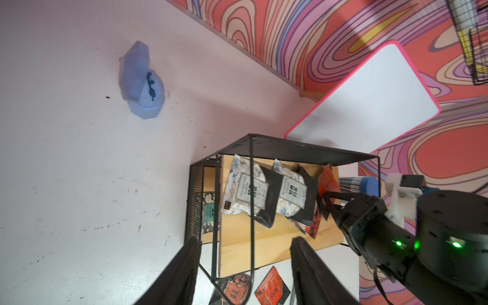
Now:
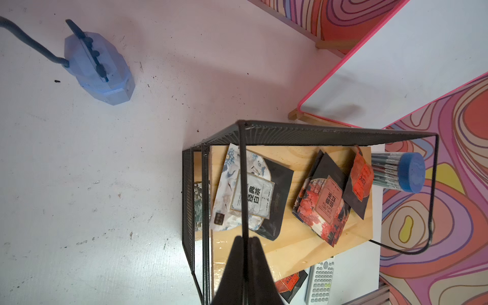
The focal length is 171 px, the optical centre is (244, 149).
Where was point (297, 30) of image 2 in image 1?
[286, 82]
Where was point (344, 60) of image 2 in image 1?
[317, 105]
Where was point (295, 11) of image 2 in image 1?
[284, 68]
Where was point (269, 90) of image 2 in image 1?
[262, 122]
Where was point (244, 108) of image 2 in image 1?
[242, 134]
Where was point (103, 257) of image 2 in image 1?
[112, 245]
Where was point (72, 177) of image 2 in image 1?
[103, 170]
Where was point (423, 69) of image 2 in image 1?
[374, 117]
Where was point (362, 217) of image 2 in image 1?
[332, 223]
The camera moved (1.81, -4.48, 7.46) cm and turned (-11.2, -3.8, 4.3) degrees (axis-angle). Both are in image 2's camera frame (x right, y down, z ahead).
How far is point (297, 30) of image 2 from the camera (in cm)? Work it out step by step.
Match in image 1: (286, 82)
Lens distortion: small, but non-square pixels can throw off triangulation
Depth by eye ~ 44.8 cm
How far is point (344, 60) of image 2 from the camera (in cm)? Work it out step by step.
Match in image 1: (317, 105)
Lens distortion: small
With the camera's turn undone = (317, 105) rotated by (11.2, 3.8, -4.3) degrees = (332, 58)
Disparity in x = 332 - 344 = -12 px
Pixels from centre = 332 - 244 = 88 px
Depth = (focal length * move right - pixels from centre * move ahead) / disparity = (171 * 1.81 - 88 * 7.46) / (-12) = (309.51 - 656.48) / (-12) = -346.97 / (-12) = 28.9 cm
